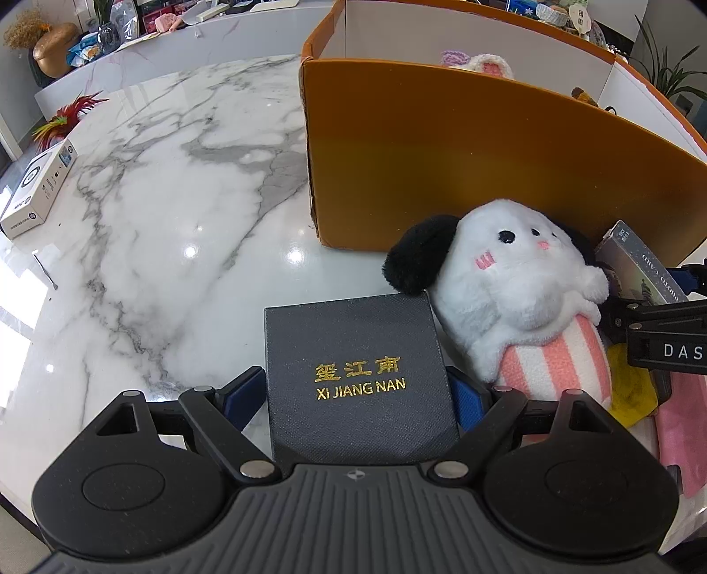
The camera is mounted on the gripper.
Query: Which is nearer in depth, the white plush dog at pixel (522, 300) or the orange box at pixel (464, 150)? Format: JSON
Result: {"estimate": "white plush dog"}
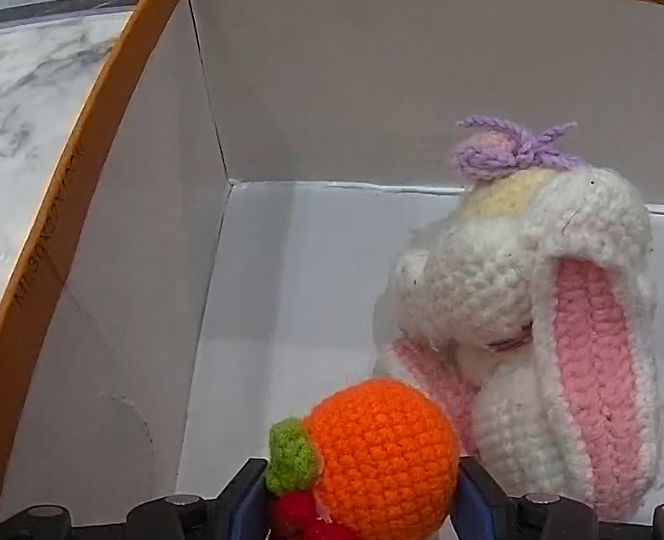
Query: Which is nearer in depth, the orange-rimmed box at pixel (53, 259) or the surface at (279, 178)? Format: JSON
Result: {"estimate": "orange-rimmed box at pixel (53, 259)"}
